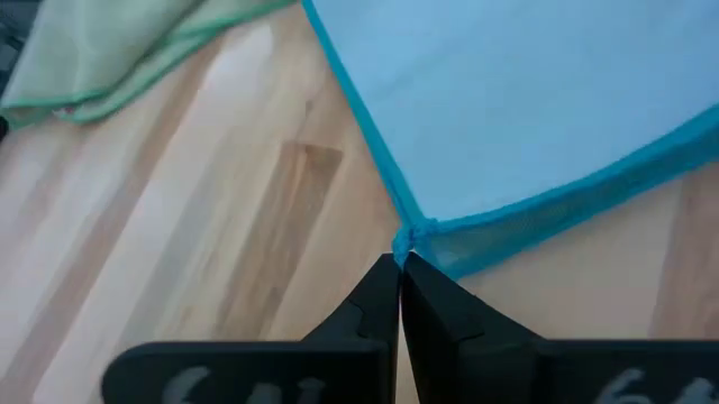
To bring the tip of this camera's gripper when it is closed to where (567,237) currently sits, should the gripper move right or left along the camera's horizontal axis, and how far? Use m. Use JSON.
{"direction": "right", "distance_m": 0.063}

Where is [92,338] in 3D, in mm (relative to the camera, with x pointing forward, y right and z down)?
(201, -151, 74)

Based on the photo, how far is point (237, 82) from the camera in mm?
231

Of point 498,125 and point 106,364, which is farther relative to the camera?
point 106,364

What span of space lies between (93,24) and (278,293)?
25.2 cm

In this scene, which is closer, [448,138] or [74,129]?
[448,138]

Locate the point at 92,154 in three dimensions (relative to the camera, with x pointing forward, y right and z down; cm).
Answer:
(26.8, -20.1, -3.8)

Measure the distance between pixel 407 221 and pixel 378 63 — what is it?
3.59 inches

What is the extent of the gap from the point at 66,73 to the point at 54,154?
2.57 inches

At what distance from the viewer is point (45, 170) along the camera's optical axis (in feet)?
0.937

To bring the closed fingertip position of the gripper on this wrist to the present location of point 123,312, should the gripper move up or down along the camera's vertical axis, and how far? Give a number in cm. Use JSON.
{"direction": "down", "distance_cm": 4.0}

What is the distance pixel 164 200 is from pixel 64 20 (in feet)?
0.575

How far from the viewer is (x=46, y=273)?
0.781ft

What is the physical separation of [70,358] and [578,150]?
0.275 m

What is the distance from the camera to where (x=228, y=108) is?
0.739 ft

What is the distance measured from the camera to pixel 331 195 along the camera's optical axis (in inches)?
6.82

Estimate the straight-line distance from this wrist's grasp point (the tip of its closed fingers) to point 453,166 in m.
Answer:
0.062

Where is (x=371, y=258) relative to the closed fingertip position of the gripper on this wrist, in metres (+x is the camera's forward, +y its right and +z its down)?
(0.045, -0.007, 0.003)

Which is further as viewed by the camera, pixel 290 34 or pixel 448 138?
pixel 290 34

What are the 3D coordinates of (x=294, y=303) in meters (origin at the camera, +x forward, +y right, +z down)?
(0.161, -0.030, 0.043)

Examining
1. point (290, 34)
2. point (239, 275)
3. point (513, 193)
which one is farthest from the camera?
point (290, 34)

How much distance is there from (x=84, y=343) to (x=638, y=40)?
307 millimetres

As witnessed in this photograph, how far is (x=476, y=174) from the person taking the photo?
0.147 meters

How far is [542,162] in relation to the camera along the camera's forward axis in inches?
5.46

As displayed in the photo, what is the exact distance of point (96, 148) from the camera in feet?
0.882

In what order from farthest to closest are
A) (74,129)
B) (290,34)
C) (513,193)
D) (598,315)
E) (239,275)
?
(74,129) > (290,34) > (239,275) > (513,193) > (598,315)

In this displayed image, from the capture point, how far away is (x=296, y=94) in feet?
0.679
